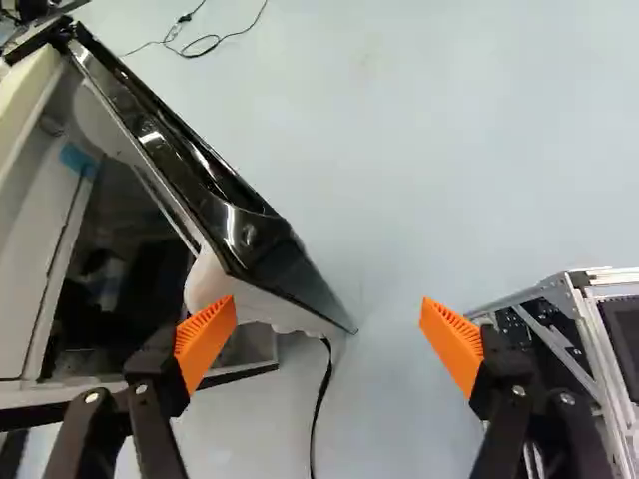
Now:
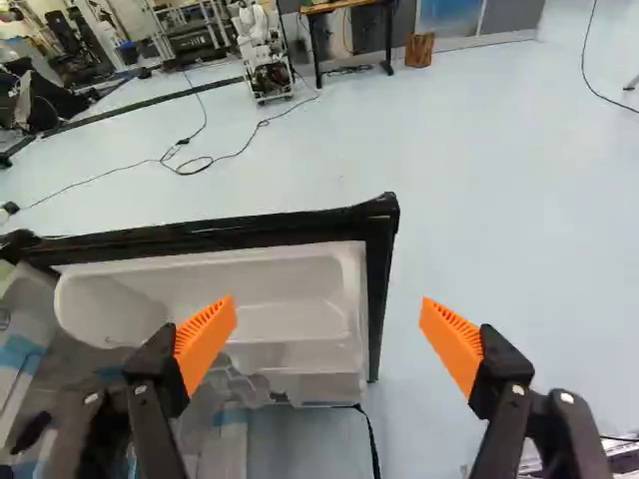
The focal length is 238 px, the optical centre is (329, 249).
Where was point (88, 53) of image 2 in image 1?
out of view
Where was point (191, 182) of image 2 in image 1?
[199, 66]
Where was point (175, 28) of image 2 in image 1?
out of view
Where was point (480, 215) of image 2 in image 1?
[523, 102]
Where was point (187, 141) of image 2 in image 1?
[189, 17]
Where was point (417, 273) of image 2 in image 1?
[441, 163]
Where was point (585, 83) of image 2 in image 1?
out of view
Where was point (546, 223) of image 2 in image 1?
[594, 114]
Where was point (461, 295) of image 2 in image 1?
[483, 184]
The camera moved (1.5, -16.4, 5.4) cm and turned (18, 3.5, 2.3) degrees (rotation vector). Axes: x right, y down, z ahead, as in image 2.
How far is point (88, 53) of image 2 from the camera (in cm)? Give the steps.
In image 1: out of view, so can't triangulate
Estimated depth ~ 513.7 cm
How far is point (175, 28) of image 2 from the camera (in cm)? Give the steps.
In image 1: out of view, so can't triangulate
Estimated depth ~ 445.8 cm
